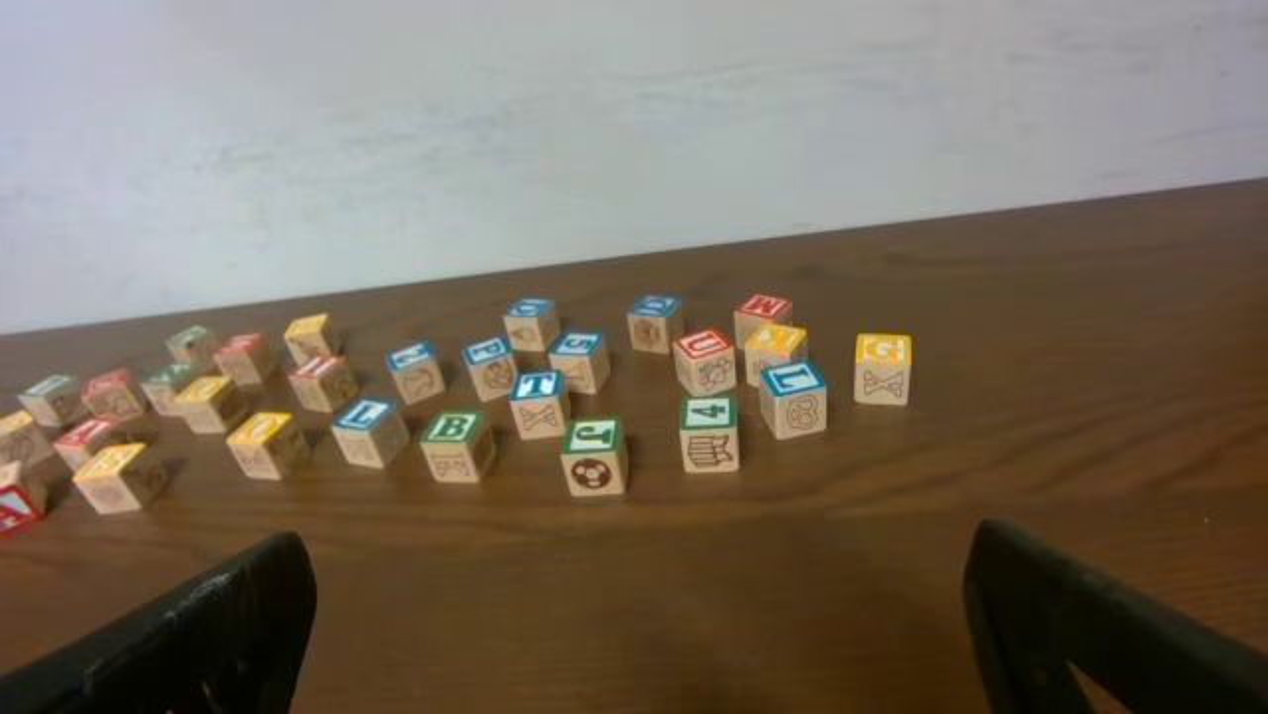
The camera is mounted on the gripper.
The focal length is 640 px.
<question>To grasp the pale block located at [529, 318], what opening width is needed? Round it.</question>
<answer>4 cm</answer>
<question>How far away from the viewer does the cube located at [795, 387] sit? Round it.</question>
<answer>35 cm</answer>
<question>the cube located at [795, 387] how wide
Round it.</question>
<answer>4 cm</answer>
